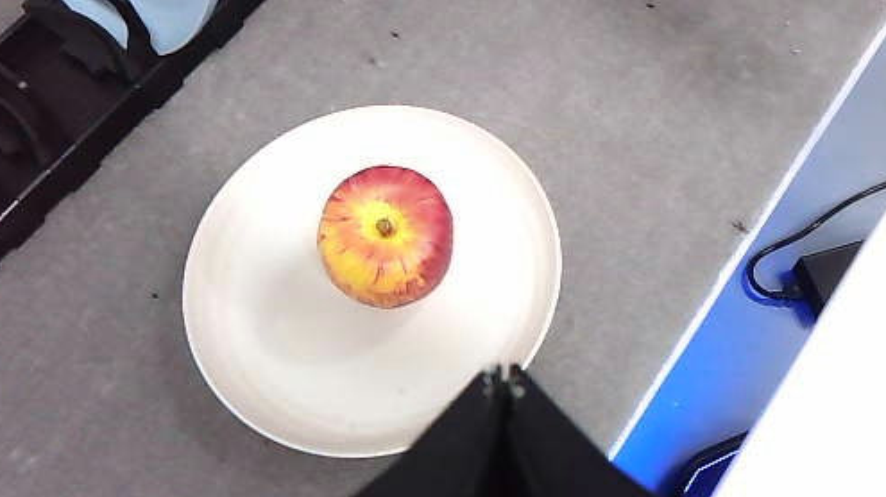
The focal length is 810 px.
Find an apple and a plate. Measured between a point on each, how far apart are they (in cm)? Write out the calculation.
Apple: pixel (387, 219), depth: about 40.8 cm
Plate: pixel (335, 378), depth: about 43.1 cm
Difference in the image plane: about 9.0 cm
Depth difference = 43.1 - 40.8 = 2.3 cm
Distance = sqrt(difference in the image plane^2 + depth difference^2) = sqrt(9.0^2 + 2.3^2) = 9.3 cm
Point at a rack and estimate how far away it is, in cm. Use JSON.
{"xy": [25, 111], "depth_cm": 48.9}
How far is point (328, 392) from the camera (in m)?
0.427
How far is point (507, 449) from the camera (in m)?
0.112
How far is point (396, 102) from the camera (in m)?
0.506
